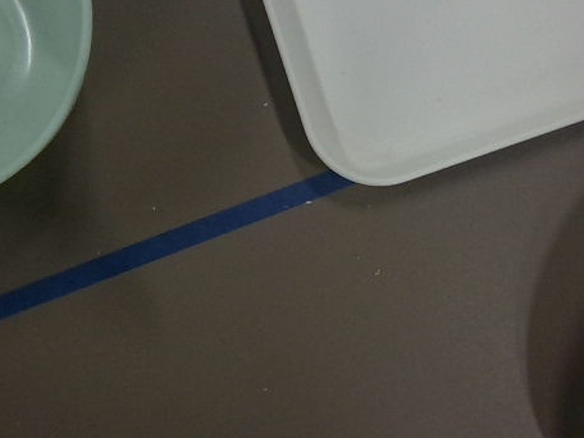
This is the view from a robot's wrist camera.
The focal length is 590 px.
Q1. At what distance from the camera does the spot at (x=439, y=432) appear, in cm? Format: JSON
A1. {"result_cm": 28.0}

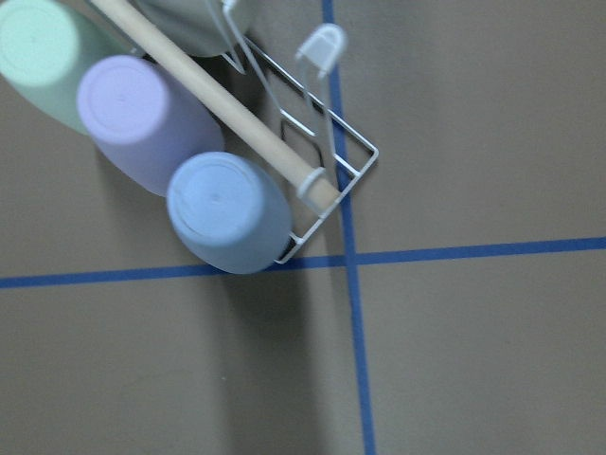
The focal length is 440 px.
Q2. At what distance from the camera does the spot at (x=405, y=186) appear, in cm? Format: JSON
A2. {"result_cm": 38.9}

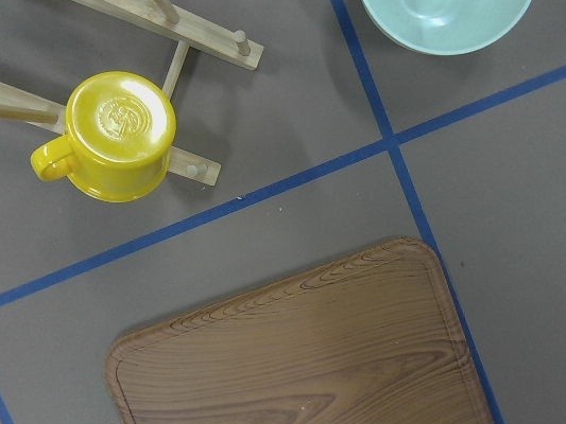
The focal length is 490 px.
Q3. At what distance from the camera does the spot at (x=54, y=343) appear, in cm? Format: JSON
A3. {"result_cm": 43.5}

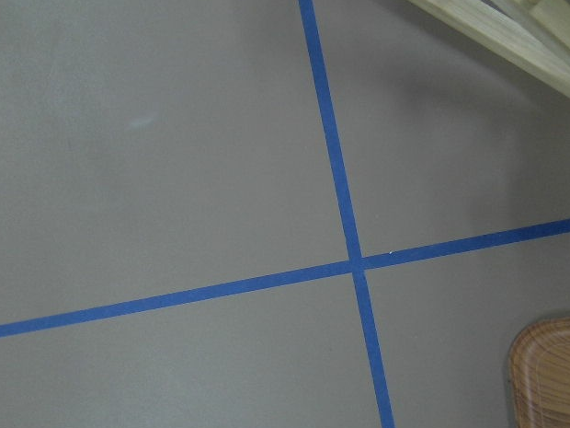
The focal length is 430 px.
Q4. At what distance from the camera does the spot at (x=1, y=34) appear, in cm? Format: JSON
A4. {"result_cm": 34.3}

